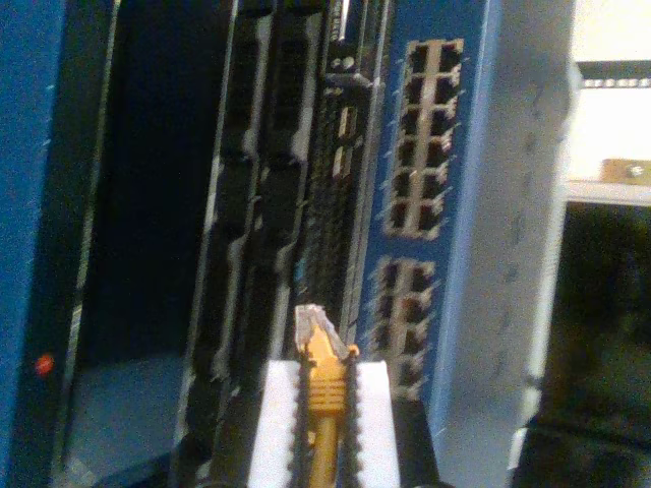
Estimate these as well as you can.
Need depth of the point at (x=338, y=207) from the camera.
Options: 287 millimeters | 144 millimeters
287 millimeters
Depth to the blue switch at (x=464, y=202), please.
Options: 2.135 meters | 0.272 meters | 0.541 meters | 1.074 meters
0.272 meters
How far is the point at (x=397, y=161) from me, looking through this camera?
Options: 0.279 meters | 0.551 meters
0.279 meters
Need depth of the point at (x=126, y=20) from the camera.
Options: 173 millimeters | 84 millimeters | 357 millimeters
357 millimeters
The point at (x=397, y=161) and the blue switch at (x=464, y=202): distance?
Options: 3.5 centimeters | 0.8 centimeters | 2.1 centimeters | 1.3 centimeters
3.5 centimeters
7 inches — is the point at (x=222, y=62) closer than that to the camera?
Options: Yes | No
No
